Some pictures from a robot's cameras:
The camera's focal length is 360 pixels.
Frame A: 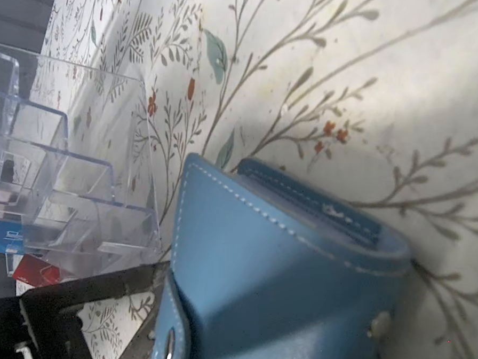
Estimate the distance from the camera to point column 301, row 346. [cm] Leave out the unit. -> 7.2
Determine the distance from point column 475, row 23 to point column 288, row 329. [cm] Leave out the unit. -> 7.4
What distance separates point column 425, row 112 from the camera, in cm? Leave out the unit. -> 8.5
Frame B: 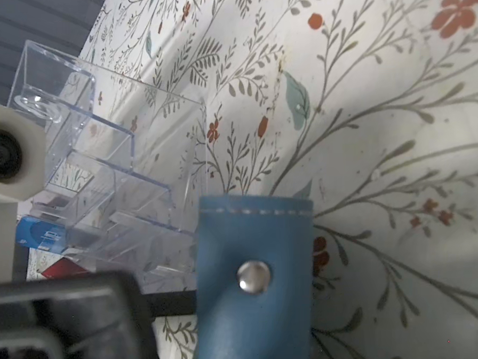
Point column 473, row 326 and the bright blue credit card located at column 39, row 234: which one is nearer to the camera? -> point column 473, row 326
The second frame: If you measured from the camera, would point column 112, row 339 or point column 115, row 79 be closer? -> point column 112, row 339
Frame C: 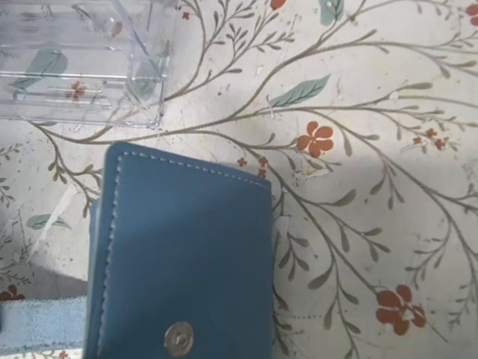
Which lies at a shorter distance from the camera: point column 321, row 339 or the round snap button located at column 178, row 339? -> round snap button located at column 178, row 339
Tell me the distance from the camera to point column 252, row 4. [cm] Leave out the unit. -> 18.2
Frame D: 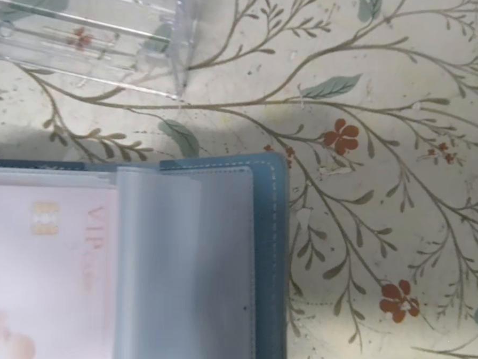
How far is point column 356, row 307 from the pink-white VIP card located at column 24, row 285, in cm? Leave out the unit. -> 13.7
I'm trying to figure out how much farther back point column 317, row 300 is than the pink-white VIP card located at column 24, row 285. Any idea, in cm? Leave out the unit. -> 2.5
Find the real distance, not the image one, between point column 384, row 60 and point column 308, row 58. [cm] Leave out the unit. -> 3.7
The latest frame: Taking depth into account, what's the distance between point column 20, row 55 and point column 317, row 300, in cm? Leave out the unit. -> 16.8
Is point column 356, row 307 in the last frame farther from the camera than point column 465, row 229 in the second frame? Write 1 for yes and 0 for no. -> 1
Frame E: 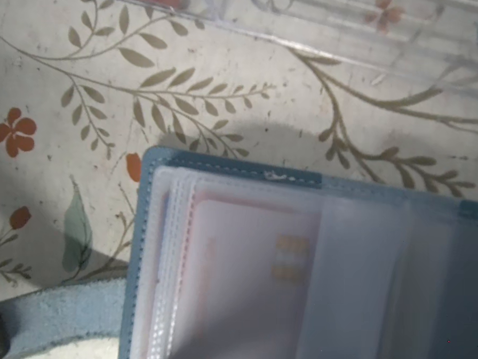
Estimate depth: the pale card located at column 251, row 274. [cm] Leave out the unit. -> 8.9
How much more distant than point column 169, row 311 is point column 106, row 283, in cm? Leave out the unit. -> 3.0
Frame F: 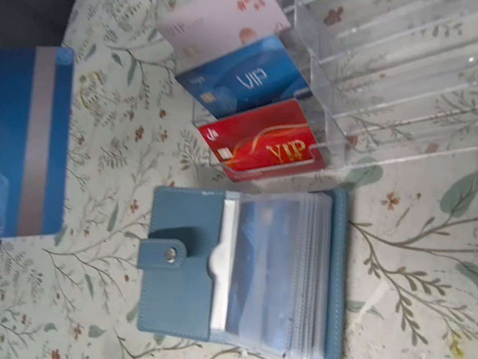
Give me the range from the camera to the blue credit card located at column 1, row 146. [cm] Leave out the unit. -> 15.6
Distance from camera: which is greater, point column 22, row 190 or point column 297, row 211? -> point column 297, row 211
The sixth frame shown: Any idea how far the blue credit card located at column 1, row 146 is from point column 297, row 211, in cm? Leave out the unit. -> 15.6
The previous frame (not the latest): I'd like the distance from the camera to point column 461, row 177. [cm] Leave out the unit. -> 10.6
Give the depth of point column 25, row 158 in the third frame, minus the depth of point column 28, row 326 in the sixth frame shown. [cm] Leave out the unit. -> -26.0
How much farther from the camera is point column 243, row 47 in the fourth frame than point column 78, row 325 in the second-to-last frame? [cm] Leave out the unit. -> 4.7
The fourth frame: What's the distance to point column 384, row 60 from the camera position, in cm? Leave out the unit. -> 16.9
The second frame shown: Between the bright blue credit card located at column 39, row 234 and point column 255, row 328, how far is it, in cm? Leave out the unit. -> 26.9
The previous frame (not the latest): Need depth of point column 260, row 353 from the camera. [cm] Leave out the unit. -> 8.7
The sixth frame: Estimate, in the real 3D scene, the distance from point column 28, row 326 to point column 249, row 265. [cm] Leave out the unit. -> 36.1
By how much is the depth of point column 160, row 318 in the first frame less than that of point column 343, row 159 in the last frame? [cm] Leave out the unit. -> 12.8
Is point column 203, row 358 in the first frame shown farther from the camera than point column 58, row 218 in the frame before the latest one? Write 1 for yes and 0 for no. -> 0
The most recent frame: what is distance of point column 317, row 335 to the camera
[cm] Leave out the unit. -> 20.7
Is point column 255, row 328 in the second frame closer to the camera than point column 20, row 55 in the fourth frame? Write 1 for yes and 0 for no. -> 1
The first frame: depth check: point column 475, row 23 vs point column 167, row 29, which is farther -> point column 167, row 29
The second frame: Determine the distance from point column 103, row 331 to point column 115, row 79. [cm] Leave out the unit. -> 39.3
